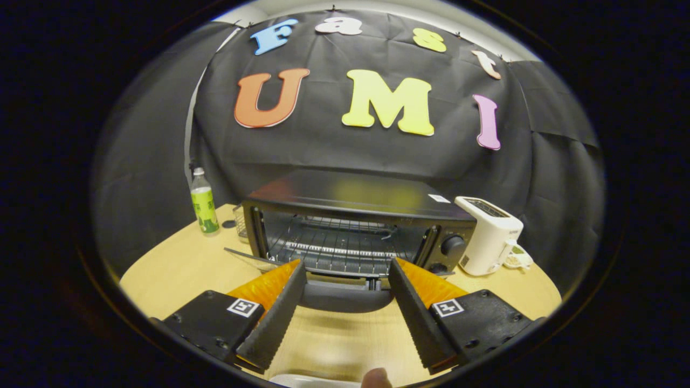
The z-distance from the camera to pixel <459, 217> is 0.20 m.
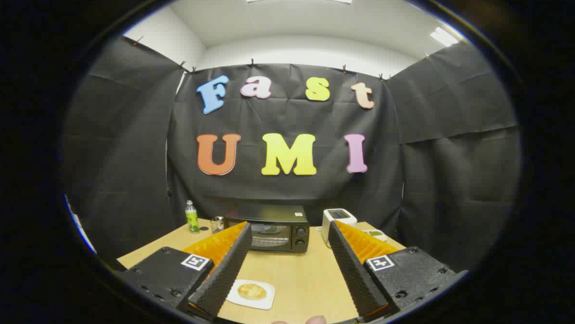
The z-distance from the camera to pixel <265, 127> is 1.06 m.
